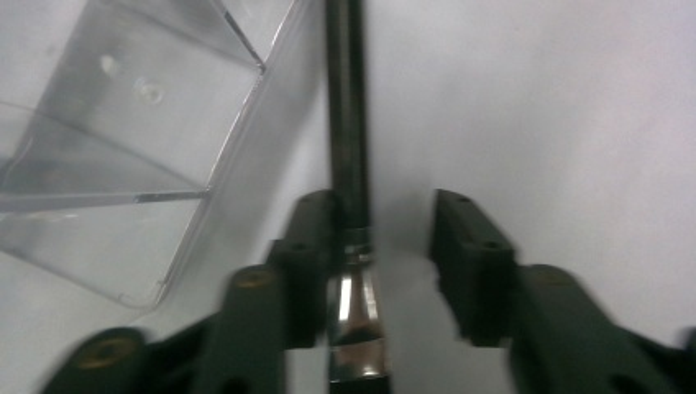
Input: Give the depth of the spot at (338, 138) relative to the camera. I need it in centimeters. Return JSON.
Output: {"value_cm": 8.8}
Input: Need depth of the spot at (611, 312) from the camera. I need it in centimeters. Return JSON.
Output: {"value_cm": 11.3}
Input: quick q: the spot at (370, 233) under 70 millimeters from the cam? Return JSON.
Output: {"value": false}
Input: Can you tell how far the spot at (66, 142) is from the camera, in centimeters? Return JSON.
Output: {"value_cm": 10.5}
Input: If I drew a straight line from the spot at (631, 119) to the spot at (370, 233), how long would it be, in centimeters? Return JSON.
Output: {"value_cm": 9.3}
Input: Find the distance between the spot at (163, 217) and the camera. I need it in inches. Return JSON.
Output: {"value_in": 4.2}
